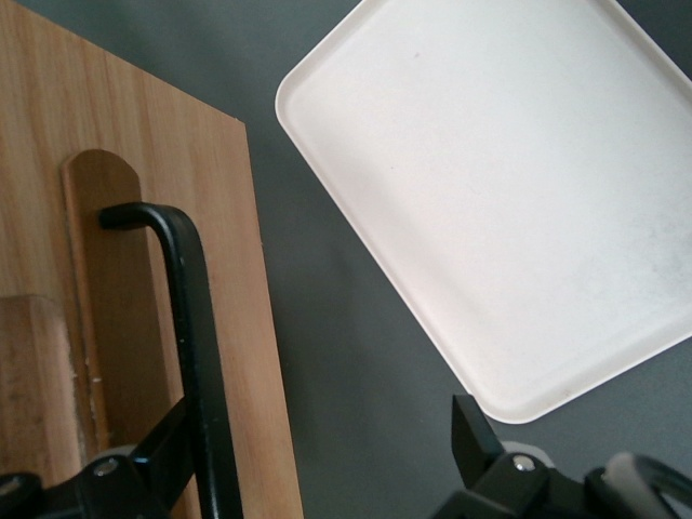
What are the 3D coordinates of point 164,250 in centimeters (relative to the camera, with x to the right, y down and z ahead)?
(-5.7, -0.3, 12.7)

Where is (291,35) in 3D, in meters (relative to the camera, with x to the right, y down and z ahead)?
(-0.059, -0.221, 0.408)

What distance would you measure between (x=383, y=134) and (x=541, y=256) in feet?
0.573

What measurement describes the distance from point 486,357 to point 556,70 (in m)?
0.244

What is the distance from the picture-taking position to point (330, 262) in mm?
408

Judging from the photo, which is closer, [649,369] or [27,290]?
[27,290]

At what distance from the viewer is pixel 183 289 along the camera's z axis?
12.3 cm

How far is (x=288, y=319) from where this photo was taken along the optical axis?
42.8 centimetres

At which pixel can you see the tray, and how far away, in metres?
(488, 194), 0.355 metres

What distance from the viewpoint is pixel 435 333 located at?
0.374 metres

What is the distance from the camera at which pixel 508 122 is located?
34.7 cm

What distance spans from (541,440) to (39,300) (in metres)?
0.370

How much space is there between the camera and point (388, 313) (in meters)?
0.391

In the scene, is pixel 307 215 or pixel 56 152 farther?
pixel 307 215

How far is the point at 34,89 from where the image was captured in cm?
14.1

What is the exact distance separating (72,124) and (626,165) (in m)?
0.359

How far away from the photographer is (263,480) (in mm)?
206

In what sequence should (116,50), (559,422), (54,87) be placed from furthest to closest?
1. (116,50)
2. (559,422)
3. (54,87)
